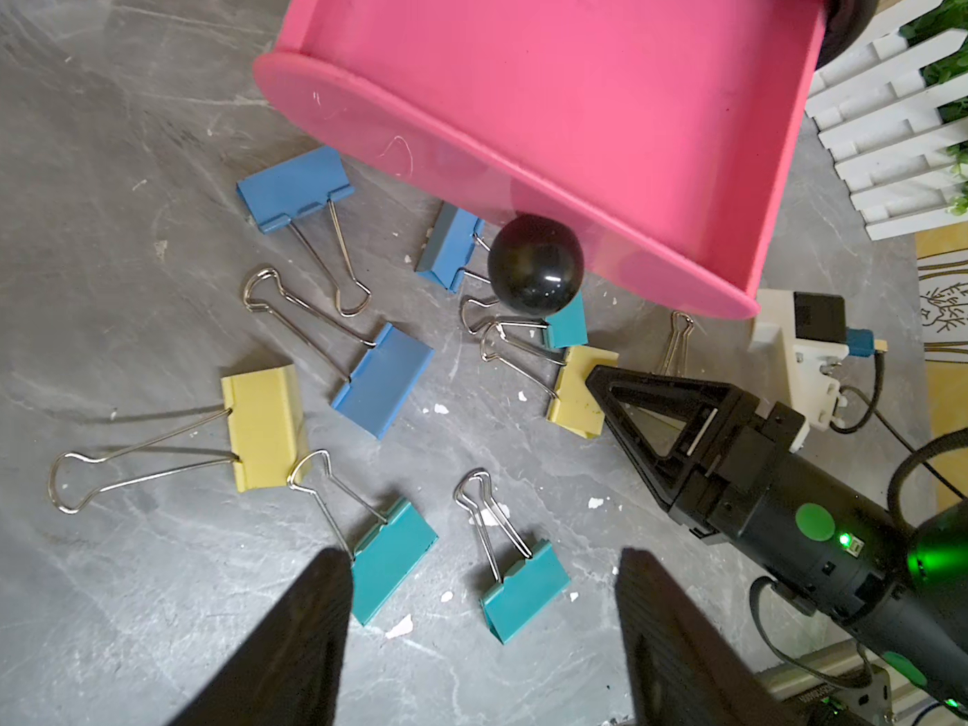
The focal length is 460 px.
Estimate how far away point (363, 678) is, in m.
0.23
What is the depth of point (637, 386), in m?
0.28
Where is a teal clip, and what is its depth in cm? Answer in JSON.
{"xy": [401, 537], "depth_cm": 23.4}
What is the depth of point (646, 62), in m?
0.18
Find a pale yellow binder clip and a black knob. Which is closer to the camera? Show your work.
Pale yellow binder clip: pixel (263, 402), depth ~ 21.3 cm
Black knob: pixel (536, 260), depth ~ 13.8 cm
Compare the depths: 13.8 < 21.3
Closer: black knob
